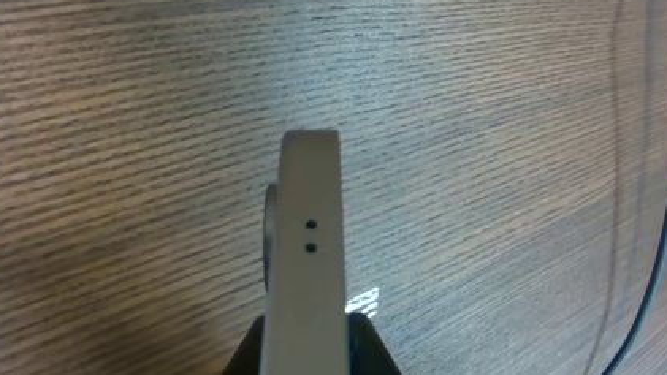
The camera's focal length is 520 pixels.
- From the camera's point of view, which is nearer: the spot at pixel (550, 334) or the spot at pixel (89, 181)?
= spot at pixel (89, 181)
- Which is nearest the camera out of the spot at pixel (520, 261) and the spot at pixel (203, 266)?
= spot at pixel (203, 266)
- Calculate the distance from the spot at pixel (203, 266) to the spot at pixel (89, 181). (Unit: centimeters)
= 3.4
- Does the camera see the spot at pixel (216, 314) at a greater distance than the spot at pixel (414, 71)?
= nope
